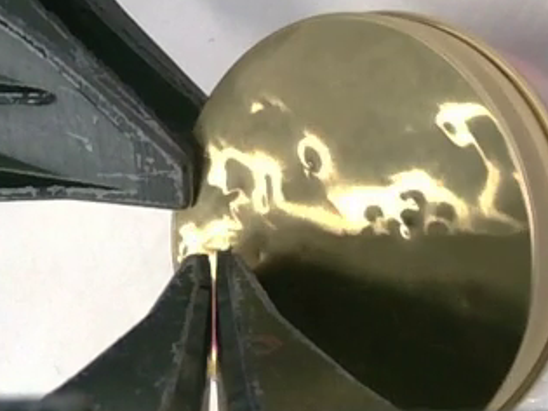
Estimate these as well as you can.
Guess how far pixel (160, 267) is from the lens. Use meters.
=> About 0.272 m
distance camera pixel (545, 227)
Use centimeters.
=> About 12.2 cm
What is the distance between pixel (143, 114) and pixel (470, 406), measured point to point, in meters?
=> About 0.090 m
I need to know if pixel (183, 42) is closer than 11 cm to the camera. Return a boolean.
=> False
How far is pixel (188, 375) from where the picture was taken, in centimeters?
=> About 9.0 cm
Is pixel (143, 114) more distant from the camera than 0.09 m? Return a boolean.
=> True
